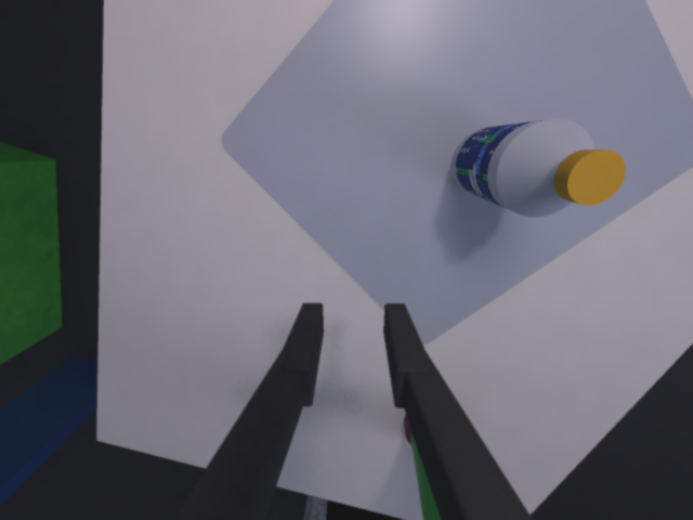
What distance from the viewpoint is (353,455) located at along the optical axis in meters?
0.488

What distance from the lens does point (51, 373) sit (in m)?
1.373

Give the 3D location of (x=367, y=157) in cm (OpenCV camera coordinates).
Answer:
(2.3, -11.0, 31.6)

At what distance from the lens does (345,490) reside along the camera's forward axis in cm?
52.2

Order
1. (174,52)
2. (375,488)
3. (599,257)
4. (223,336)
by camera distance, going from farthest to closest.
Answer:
(375,488) → (223,336) → (599,257) → (174,52)

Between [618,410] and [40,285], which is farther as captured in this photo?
[40,285]

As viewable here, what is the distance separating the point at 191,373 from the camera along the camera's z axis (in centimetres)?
43.8

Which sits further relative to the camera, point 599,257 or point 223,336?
point 223,336

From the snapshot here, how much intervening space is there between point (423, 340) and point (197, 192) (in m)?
0.338

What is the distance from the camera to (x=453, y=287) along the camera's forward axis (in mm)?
368

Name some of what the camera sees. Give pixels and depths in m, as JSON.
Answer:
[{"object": "bottle", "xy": [536, 167], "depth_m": 0.188}]

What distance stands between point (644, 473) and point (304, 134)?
2530mm

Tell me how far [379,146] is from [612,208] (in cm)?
26.6

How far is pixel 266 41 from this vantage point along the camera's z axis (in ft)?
0.928

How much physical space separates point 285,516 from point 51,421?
4.840 feet

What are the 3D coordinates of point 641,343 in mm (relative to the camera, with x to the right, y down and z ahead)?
(387, 110, 388)

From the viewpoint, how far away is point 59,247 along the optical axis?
50.52 inches

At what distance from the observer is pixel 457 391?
0.430 metres
